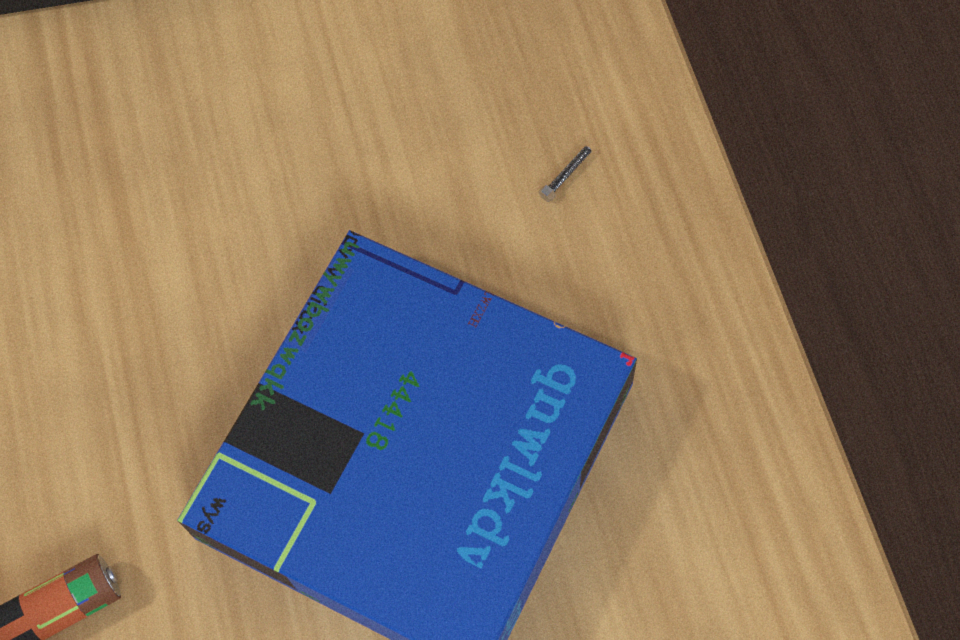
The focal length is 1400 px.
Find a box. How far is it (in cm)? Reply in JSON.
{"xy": [411, 449], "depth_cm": 38.6}
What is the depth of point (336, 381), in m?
0.394
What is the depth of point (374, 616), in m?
0.369
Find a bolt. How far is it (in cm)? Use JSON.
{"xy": [564, 175], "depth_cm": 43.9}
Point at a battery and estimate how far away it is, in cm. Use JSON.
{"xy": [60, 601], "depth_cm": 38.4}
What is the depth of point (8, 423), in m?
0.419
